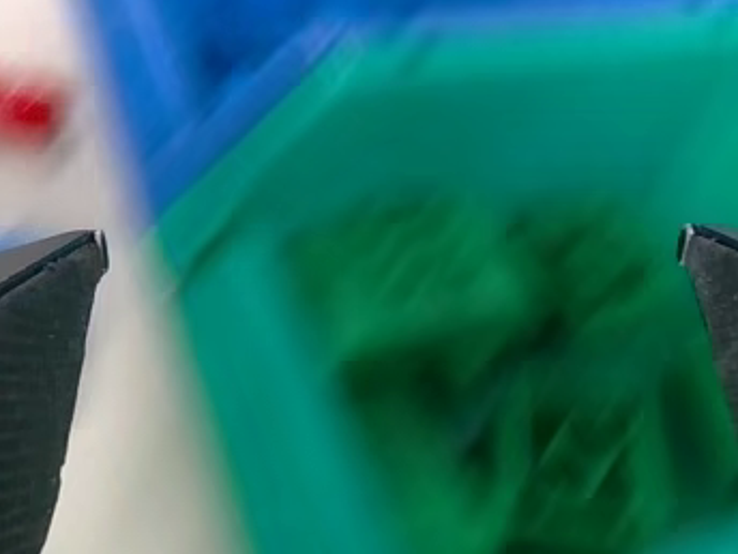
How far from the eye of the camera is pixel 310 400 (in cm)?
15.0

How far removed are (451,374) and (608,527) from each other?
0.043 metres

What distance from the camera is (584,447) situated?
0.181 m

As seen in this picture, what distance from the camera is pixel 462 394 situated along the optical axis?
0.607 feet

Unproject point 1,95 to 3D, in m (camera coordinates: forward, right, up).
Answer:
(0.254, -0.113, 0.056)

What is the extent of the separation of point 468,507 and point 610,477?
0.102 ft

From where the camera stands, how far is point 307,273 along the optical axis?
176 mm

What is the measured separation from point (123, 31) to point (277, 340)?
10.7 centimetres

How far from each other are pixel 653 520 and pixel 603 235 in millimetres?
71

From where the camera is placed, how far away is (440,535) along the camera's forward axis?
16.3cm

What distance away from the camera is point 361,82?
15.8 centimetres

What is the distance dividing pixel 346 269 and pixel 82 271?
0.281ft

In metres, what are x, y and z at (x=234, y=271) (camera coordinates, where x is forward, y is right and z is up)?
(0.166, -0.026, 0.001)

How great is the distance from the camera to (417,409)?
0.180m

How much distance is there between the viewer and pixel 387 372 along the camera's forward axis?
17.8cm

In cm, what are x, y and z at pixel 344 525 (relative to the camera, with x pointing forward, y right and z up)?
(13.7, -0.4, -3.9)

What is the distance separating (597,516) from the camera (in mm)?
172

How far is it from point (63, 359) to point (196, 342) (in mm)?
83
